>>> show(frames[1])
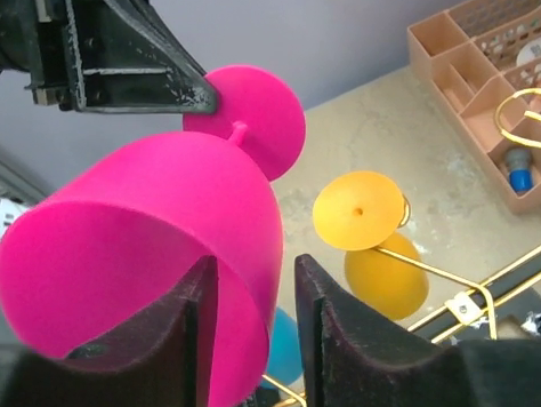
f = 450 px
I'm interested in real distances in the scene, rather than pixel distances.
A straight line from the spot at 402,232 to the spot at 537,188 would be 18cm long.
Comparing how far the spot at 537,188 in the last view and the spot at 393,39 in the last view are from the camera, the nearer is the spot at 537,188 in the last view.
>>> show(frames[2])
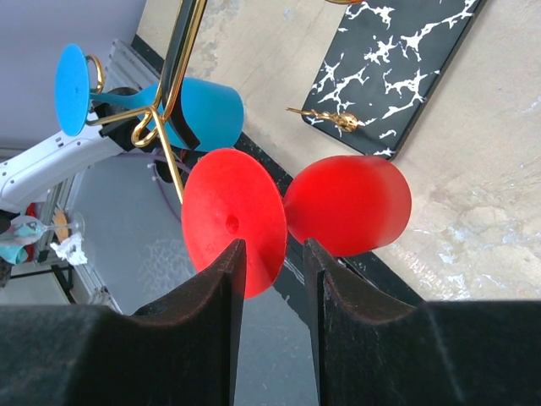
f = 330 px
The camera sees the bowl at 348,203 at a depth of 22cm.
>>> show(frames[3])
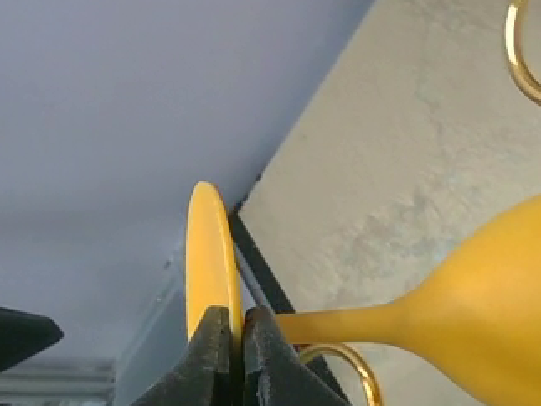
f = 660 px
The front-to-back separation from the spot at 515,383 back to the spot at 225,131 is 54cm.
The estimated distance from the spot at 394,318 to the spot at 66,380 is 76cm.
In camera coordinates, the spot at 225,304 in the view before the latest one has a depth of 8cm.
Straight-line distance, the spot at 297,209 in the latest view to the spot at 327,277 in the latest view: 8cm.
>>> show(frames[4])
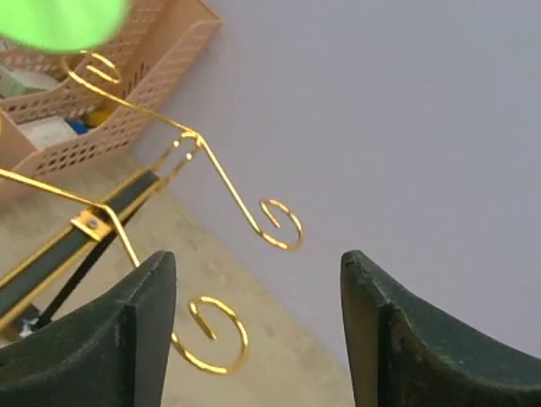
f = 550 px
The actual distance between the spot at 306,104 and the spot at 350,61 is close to 9cm.
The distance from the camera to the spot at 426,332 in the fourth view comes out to 9cm.
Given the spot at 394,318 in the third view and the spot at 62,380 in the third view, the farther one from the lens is the spot at 62,380 in the third view.
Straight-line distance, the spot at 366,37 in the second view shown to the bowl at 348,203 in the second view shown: 27cm.
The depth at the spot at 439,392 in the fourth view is 7cm.
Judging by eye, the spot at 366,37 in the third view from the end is 39cm from the camera.
